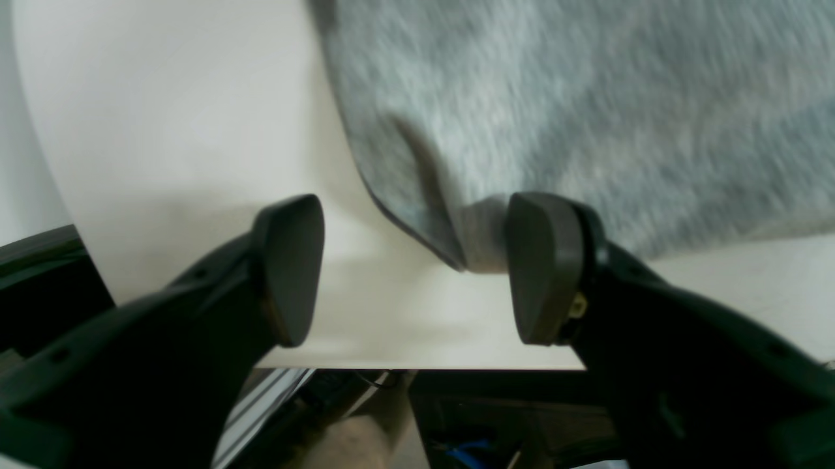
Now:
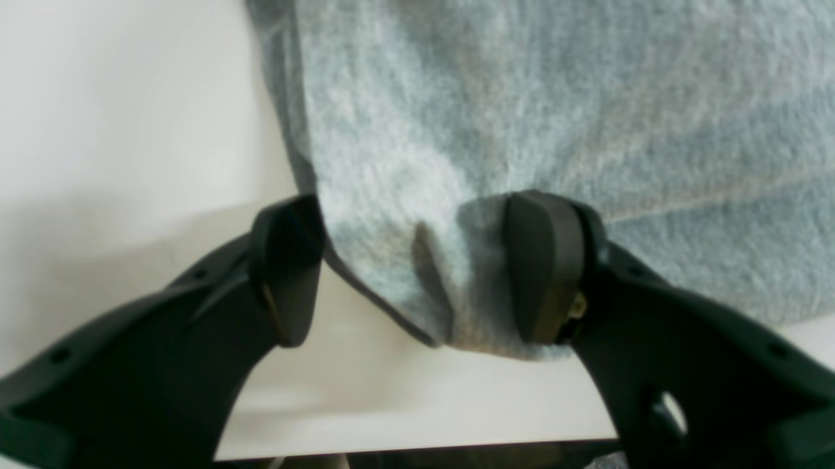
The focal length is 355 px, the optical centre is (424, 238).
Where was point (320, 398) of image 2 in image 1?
[373, 341]
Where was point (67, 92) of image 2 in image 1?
[211, 127]
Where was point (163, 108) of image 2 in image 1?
[267, 135]
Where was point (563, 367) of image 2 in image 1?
hidden
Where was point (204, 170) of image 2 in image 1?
[293, 176]
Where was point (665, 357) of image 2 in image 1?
on the gripper
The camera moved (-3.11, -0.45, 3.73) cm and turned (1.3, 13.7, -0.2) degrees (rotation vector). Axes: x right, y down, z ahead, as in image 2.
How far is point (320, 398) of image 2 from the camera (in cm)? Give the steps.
Match in image 1: (373, 341)
Lens distortion: small
Corrected for the turn = (373, 341) rotated by (-1.3, -13.7, 0.2) degrees = (280, 357)
Shift in y = 357 − 398 = -41 px
Pixels from centre = 357 − 238 = 119 px
Depth = (focal length × move down − pixels from centre × move ahead) ÷ shift = (355 × (-0.45) − 119 × 3.73) ÷ (-41) = (-159.75 − 443.87) ÷ (-41) = -603.62 ÷ (-41) = 14.7 cm
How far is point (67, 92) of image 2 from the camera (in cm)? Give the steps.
Match in image 1: (211, 127)
Lens distortion: too large to triangulate
Depth by eye ≈ 12.8 cm
